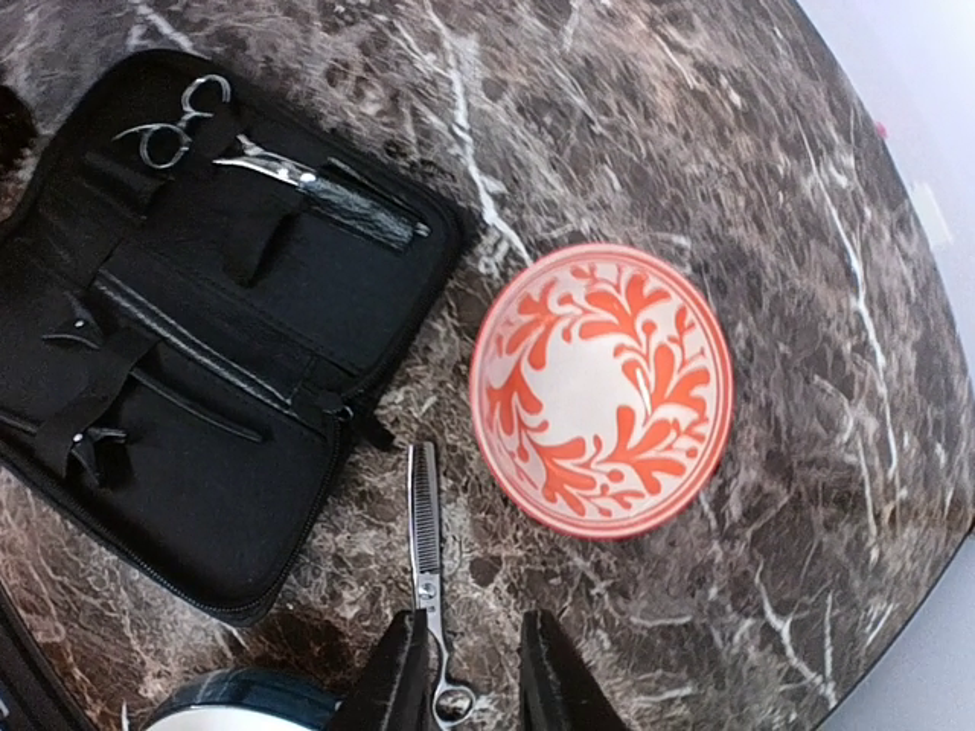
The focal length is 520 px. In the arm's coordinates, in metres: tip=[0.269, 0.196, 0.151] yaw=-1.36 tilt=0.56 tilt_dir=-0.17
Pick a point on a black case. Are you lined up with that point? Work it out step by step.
Black case: at (276, 312)
Going straight down, the gripper lands at: (405, 503)
Gap right in the picture ≈ -0.058 m
Gap up in the picture ≈ 0.085 m
Picture right, in the arm's axes = (cos(yaw), sin(yaw)) = (cos(-1.36), sin(-1.36)) = (0.209, -0.978)
Picture up, in the arm's axes = (-sin(yaw), cos(yaw)) = (0.978, 0.209)
Move = gap right * picture right + gap up * picture up = -0.058 * (0.209, -0.978) + 0.085 * (0.978, 0.209) = (0.071, 0.074) m
Goal = tip + move = (0.269, 0.196) + (0.071, 0.074) = (0.340, 0.270) m
Distance to move = sqrt(0.071^2 + 0.074^2) = 0.103 m
Lined up (within 0.02 m)? 0.103 >= 0.02, so no
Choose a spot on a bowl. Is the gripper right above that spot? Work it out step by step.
Bowl: at (604, 389)
Going straight down, the gripper lands at: (405, 503)
Gap right in the picture ≈ 0.092 m
Gap up in the picture ≈ 0.052 m
Picture right, in the arm's axes = (cos(yaw), sin(yaw)) = (cos(-1.36), sin(-1.36)) = (0.209, -0.978)
Picture up, in the arm's axes = (-sin(yaw), cos(yaw)) = (0.978, 0.209)
Move = gap right * picture right + gap up * picture up = 0.092 * (0.209, -0.978) + 0.052 * (0.978, 0.209) = (0.070, -0.079) m
Goal = tip + move = (0.269, 0.196) + (0.070, -0.079) = (0.339, 0.117) m
Distance to move = sqrt(0.070^2 + (-0.079)^2) = 0.106 m
Lined up (within 0.02 m)? 0.106 >= 0.02, so no
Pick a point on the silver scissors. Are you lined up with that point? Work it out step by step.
Silver scissors: at (454, 699)
Going straight down, the gripper lands at: (405, 503)
Gap right in the picture ≈ 0.022 m
Gap up in the picture ≈ -0.108 m
Picture right, in the arm's axes = (cos(yaw), sin(yaw)) = (cos(-1.36), sin(-1.36)) = (0.209, -0.978)
Picture up, in the arm's axes = (-sin(yaw), cos(yaw)) = (0.978, 0.209)
Move = gap right * picture right + gap up * picture up = 0.022 * (0.209, -0.978) + (-0.108) * (0.978, 0.209) = (-0.101, -0.044) m
Goal = tip + move = (0.269, 0.196) + (-0.101, -0.044) = (0.168, 0.152) m
Distance to move = sqrt((-0.101)^2 + (-0.044)^2) = 0.110 m
Lined up (within 0.02 m)? 0.110 >= 0.02, so no
